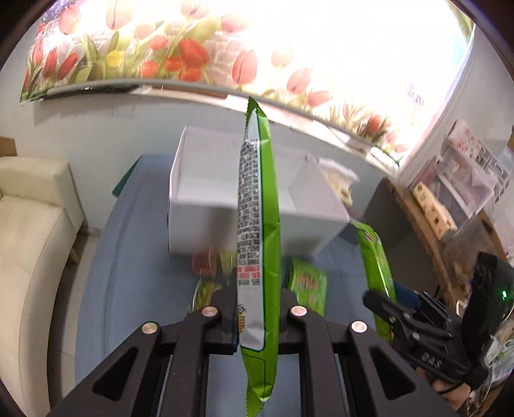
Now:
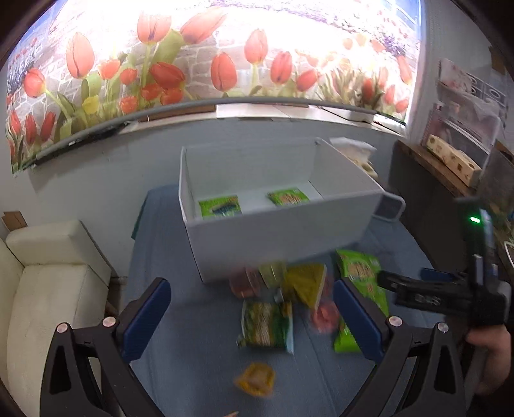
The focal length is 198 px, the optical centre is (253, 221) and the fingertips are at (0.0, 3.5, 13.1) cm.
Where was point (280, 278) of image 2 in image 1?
[235, 267]
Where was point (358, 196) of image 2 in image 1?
[325, 217]
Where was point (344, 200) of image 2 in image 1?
[310, 218]
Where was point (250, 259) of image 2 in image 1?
[215, 244]
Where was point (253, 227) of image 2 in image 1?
[227, 218]
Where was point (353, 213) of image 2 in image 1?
[317, 230]
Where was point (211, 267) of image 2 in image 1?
[180, 240]
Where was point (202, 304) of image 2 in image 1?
[163, 270]
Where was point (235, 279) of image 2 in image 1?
[197, 257]
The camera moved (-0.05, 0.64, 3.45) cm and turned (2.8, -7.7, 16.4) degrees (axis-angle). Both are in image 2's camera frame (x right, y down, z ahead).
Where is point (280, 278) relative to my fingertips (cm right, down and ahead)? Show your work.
In image 1: (235, 267)
Lens distortion: small
With the camera's turn undone = (235, 267) rotated by (-2.8, 7.7, -16.4) degrees = (277, 277)
Shift in x = 277 - 280 = -3 px, too small to triangulate
Depth ≈ 24.9 cm
Right of the camera ≈ 3.5 cm
Down from the camera ≈ 7.4 cm
Offset = (right, down, depth) - fingertips = (3.5, 7.4, 24.9) - (0.0, 3.5, 13.1) = (3.5, 3.9, 11.8) cm
Is that point where the fingertips would close? no
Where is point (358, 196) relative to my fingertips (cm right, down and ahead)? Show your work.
In image 1: (325, 217)
Lens distortion: too large to triangulate
Depth ≈ 23.9 cm
Right of the camera ≈ 14.2 cm
Down from the camera ≈ -3.5 cm
Offset = (right, down, depth) - fingertips = (14.2, -3.5, 23.9) - (0.0, 3.5, 13.1) = (14.2, -7.0, 10.8) cm
Is that point where the fingertips would close? no
